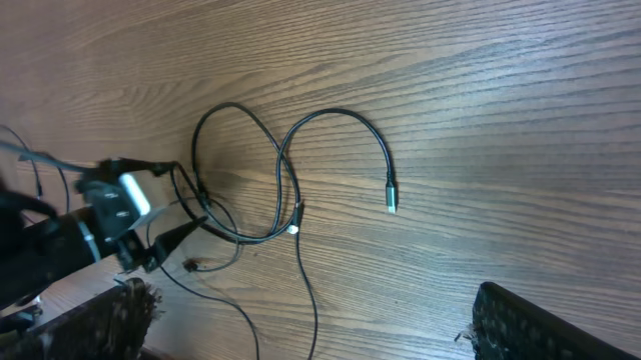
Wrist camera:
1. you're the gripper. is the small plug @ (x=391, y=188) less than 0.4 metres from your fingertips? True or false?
True
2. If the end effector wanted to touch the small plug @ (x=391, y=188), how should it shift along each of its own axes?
0.072 metres right, 0.073 metres down, 0.221 metres forward
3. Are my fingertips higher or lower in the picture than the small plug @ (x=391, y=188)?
Lower
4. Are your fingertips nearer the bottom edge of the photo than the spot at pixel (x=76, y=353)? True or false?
False
